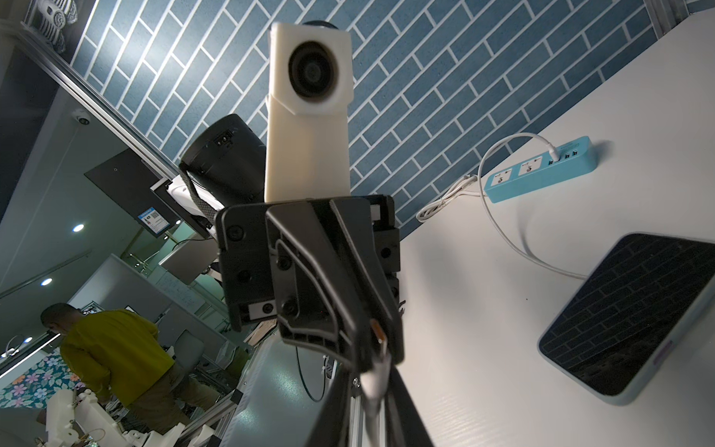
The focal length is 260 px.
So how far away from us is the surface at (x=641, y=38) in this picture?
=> around 517 mm
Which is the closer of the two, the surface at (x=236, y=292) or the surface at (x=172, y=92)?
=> the surface at (x=236, y=292)
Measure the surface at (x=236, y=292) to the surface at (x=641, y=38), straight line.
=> around 829 mm
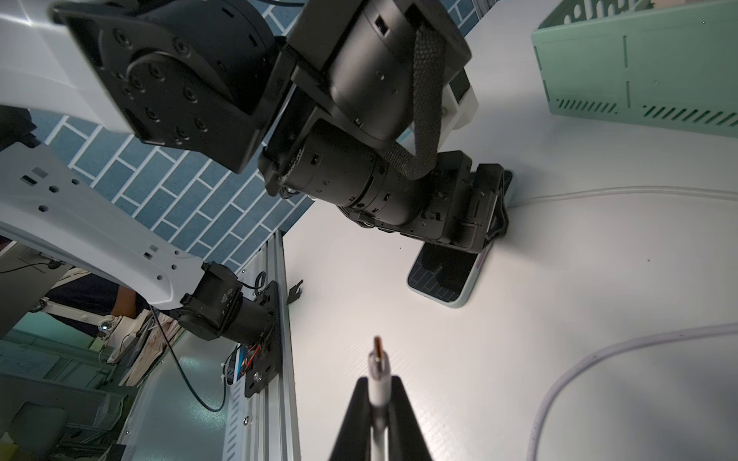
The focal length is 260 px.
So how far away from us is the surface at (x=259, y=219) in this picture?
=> around 658 mm
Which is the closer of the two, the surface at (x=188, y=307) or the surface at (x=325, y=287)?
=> the surface at (x=188, y=307)
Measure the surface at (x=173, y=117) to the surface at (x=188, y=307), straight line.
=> around 286 mm
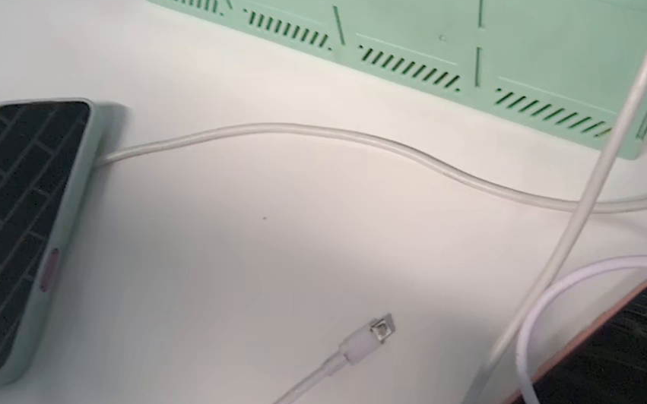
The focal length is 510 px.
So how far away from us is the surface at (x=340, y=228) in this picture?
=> around 257 mm
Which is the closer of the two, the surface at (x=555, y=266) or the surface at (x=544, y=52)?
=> the surface at (x=555, y=266)
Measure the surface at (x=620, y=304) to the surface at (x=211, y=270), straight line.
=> around 188 mm
